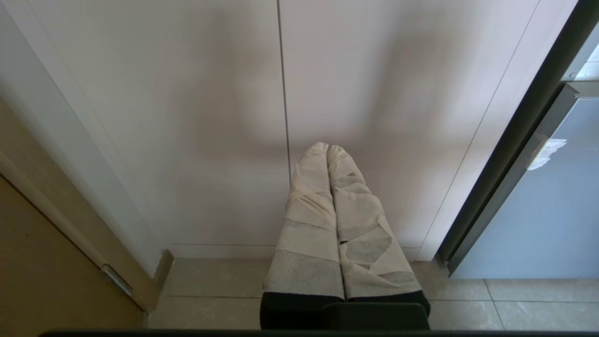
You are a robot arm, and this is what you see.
<question>i need the depth for the point at (578, 89)
Give it in centimeters. Reply in plain English.</question>
<answer>Approximately 57.3 cm.</answer>
<question>The point at (64, 144) is how far from the camera? Give it in centimeters. Reply in plain English.</question>
<answer>59.8 cm.</answer>
<question>Does the camera see the point at (134, 106) at a greater distance than the point at (583, 223)? Return a boolean.</question>
<answer>False</answer>
<question>The point at (493, 260) and the point at (38, 216): which one is nearer to the camera? Reply in plain English.</question>
<answer>Going with the point at (38, 216).</answer>
<question>From this vantage point, how far off is the point at (226, 40)? Give it in centimeters. Reply in plain English.</question>
<answer>I'd say 55.3 cm.</answer>
